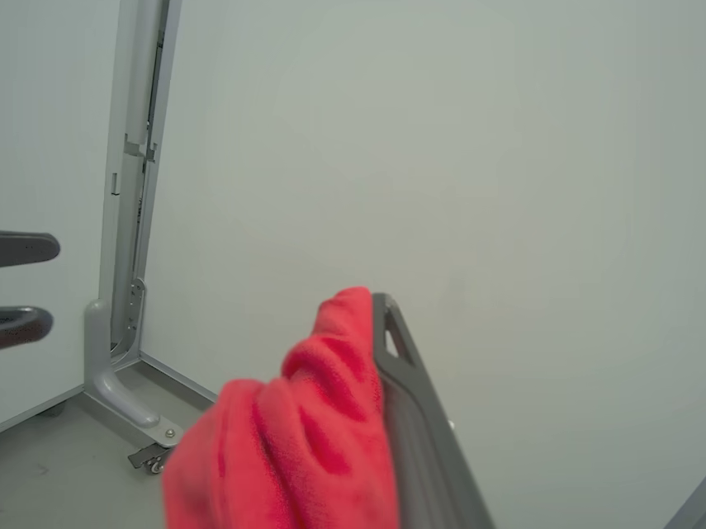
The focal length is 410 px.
### Depth-wise, the surface at (694, 48) or the surface at (334, 229): which comes first?
the surface at (694, 48)

### Depth-wise, the surface at (19, 472) or the surface at (510, 218): which comes first?
the surface at (510, 218)

### Depth-wise, the surface at (216, 226) or the surface at (572, 313): which comes first?
the surface at (572, 313)

### distance from camera to the surface at (607, 473)?
0.550 meters

